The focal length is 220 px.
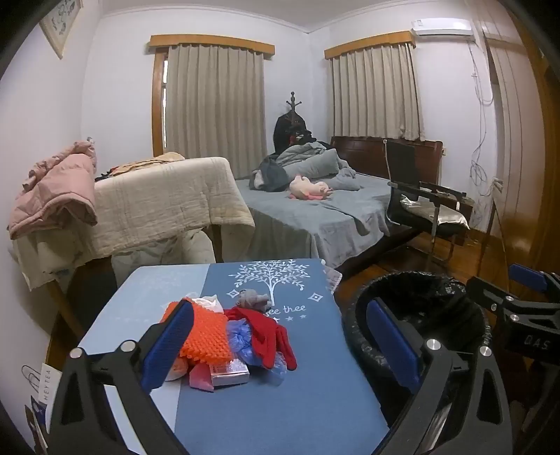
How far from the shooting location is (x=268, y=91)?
106.30 inches

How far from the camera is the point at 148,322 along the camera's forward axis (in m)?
0.38

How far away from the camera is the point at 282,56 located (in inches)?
100.99

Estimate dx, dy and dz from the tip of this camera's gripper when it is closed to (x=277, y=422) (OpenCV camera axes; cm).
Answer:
(-0.4, 21.5, 8.1)

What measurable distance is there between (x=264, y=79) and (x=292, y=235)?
9.264 feet

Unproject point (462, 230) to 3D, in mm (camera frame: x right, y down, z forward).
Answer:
(1209, -55, 1035)

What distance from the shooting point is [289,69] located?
2.71 m

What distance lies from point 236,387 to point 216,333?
93 mm

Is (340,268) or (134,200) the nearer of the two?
(134,200)

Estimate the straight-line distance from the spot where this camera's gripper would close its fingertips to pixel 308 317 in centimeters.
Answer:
30.9

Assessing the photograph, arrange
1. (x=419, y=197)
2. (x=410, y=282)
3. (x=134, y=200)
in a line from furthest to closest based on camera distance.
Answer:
1. (x=419, y=197)
2. (x=134, y=200)
3. (x=410, y=282)

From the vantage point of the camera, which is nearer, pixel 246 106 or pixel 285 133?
pixel 246 106

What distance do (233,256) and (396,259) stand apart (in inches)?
49.77

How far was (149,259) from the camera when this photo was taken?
1645 mm

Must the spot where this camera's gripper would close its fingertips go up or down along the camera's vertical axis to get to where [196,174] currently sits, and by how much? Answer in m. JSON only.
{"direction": "up", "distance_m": 0.282}

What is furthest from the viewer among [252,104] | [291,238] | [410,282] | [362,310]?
[252,104]

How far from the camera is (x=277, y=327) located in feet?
1.08

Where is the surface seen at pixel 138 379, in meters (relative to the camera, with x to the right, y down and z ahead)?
(-0.050, 0.050, 0.050)

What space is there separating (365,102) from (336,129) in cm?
66.4

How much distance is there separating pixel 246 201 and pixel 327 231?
2.387ft

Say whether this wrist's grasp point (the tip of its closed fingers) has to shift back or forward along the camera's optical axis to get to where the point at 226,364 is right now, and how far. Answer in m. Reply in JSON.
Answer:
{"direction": "forward", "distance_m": 0.137}

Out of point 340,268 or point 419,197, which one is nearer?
point 340,268

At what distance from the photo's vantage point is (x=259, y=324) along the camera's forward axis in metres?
0.30

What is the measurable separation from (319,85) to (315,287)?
368.7cm

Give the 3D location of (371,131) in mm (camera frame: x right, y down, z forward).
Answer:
(1244, -1463, 2468)

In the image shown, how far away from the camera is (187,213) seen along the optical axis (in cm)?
78.3

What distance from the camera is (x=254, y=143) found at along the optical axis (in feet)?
9.44
